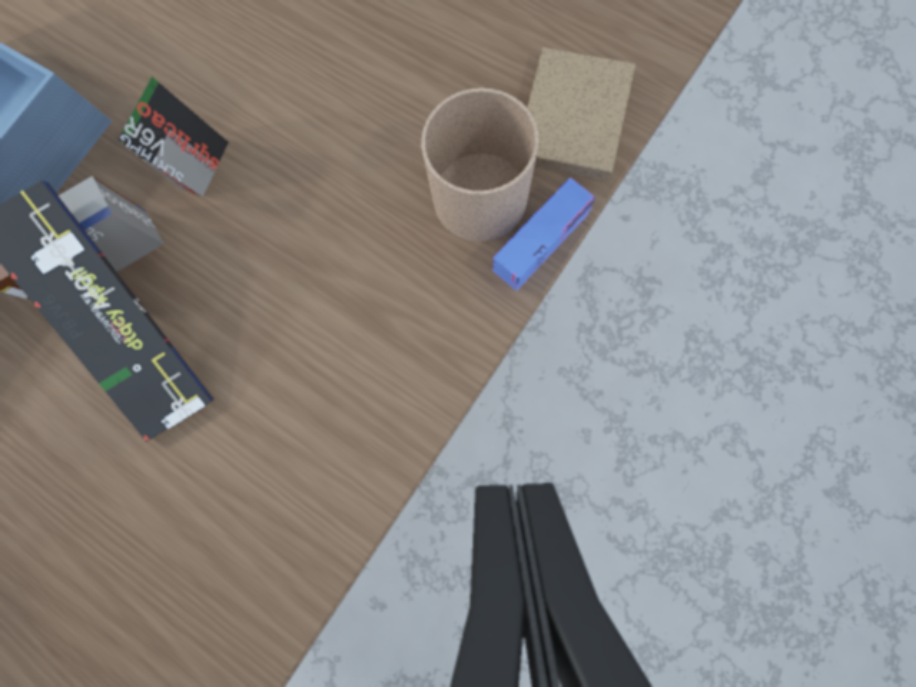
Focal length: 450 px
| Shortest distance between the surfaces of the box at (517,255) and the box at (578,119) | 0.7 inches |
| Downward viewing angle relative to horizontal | 79° |
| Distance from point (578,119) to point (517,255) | 4.6 inches |
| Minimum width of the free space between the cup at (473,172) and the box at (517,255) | 0.4 inches |
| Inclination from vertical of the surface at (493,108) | 0° |
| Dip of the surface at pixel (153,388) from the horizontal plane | 21° |
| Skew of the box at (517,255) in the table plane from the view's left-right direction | 47° |
